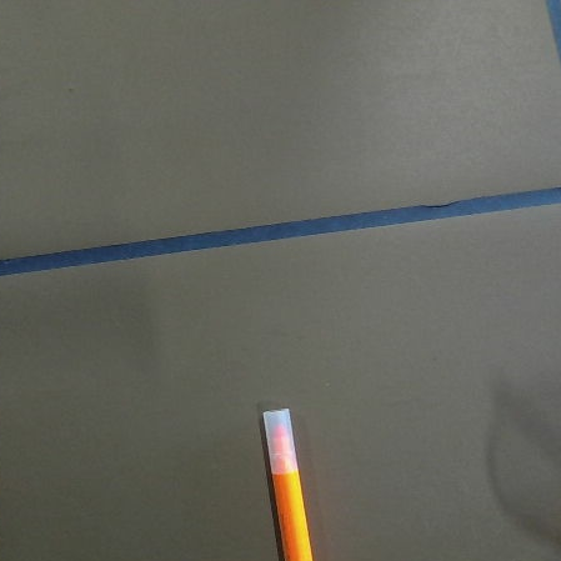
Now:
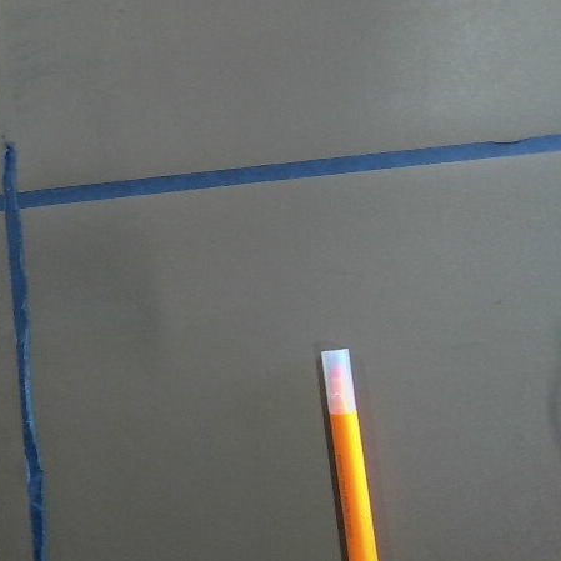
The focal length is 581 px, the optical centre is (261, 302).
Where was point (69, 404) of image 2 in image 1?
[19, 469]
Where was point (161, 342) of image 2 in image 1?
[109, 407]
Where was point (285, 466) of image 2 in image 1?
[231, 527]
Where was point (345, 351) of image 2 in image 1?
[286, 411]
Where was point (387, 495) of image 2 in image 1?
[332, 553]
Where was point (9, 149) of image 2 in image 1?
out of view
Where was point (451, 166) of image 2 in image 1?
[385, 230]
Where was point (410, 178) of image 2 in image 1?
[346, 241]
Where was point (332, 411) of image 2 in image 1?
[275, 471]
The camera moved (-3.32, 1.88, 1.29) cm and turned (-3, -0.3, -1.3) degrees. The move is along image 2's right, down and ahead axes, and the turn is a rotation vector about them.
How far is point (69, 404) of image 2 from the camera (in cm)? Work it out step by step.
Same point in image 1: (19, 469)
Lens distortion: small
Without the rotation = (19, 469) rotated by (3, 0.3, 1.3) degrees = (22, 431)
Disparity in x = 22 − 69 = -47 px
Pixels from centre = 22 − 261 = -239 px
Depth = (focal length × move right − pixels from centre × move ahead) / disparity = (581 × (-3.32) − (-239) × 1.29) / (-47) = (-1928.92 − (-308.31)) / (-47) = -1620.61 / (-47) = 34.5 cm
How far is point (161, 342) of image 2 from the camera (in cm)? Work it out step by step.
Same point in image 1: (109, 407)
Lens distortion: small
Without the rotation = (109, 407) rotated by (3, 0.3, 1.3) degrees = (111, 372)
Disparity in x = 111 − 161 = -50 px
Pixels from centre = 111 − 261 = -150 px
Depth = (focal length × move right − pixels from centre × move ahead) / disparity = (581 × (-3.32) − (-150) × 1.29) / (-50) = (-1928.92 − (-193.5)) / (-50) = -1735.42 / (-50) = 34.7 cm
